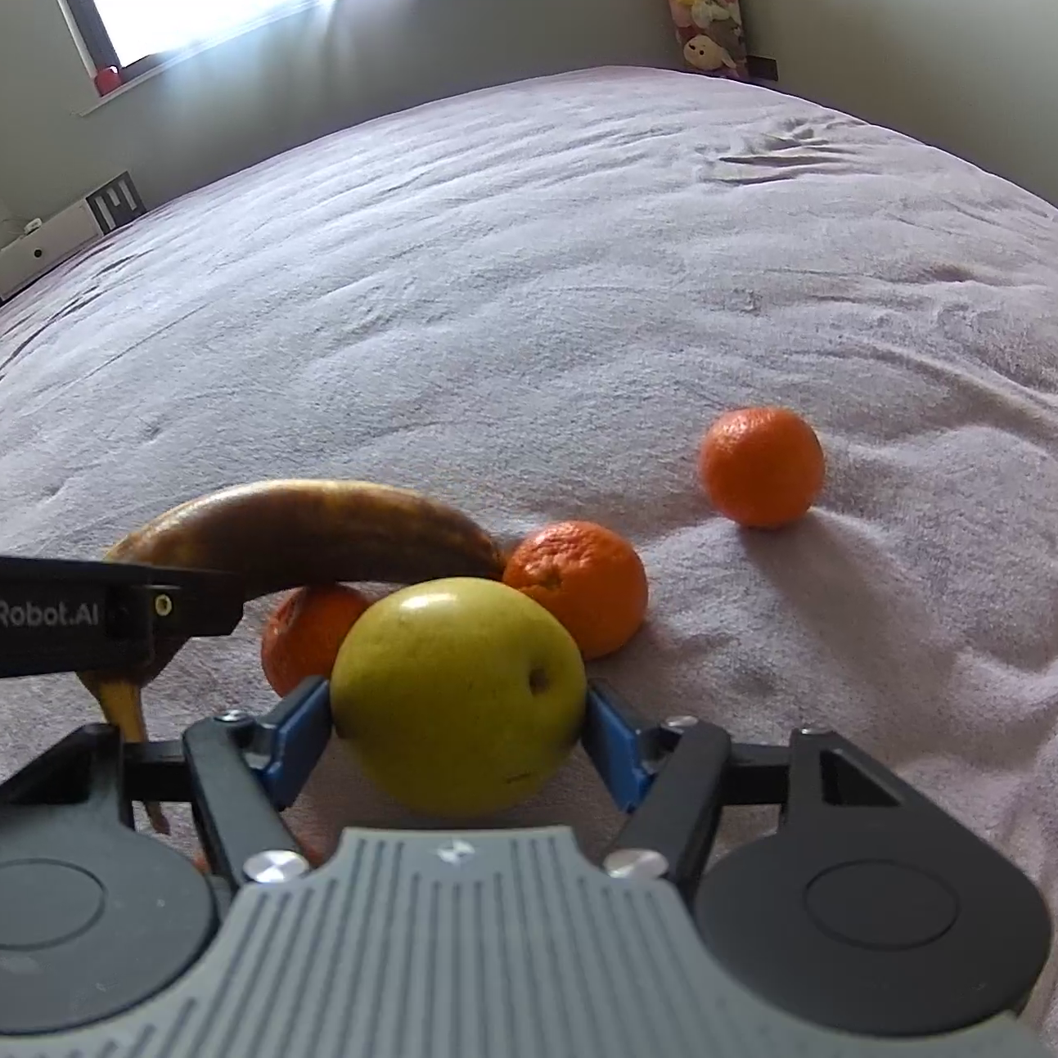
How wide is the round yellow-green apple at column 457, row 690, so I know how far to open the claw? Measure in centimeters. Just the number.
5.1
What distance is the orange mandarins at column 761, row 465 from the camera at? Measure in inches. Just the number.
7.3
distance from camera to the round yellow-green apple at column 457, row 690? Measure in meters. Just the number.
0.113
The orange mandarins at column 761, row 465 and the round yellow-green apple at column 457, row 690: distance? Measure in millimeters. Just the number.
136
